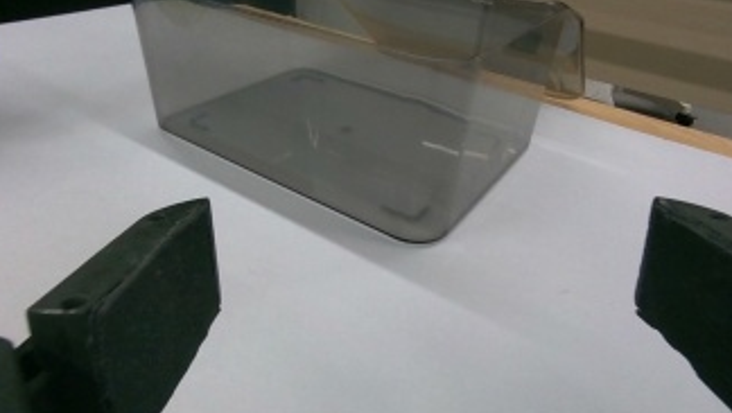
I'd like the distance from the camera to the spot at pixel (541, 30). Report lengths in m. Roughly 0.260 m
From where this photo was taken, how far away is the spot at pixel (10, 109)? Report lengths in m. Roughly 0.353 m
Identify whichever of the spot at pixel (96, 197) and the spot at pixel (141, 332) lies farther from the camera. The spot at pixel (96, 197)
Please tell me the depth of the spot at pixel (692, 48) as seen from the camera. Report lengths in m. Roughly 1.188 m
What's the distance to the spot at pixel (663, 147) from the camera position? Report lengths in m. Roughly 0.361 m
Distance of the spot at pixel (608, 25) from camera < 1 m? No
